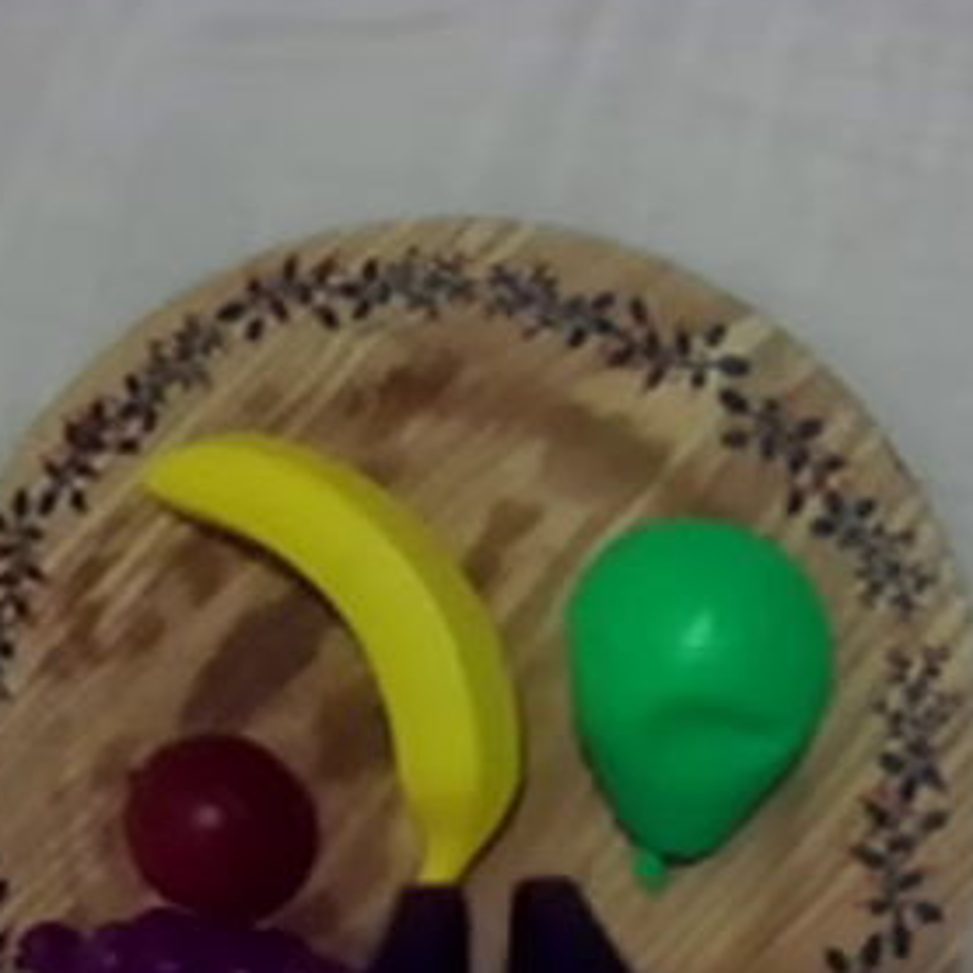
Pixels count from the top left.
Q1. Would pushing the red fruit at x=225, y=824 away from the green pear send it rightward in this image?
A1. no

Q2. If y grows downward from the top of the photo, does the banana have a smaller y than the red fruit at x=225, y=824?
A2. yes

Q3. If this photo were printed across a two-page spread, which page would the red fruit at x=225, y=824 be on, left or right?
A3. left

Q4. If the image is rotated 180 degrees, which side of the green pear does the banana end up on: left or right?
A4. right

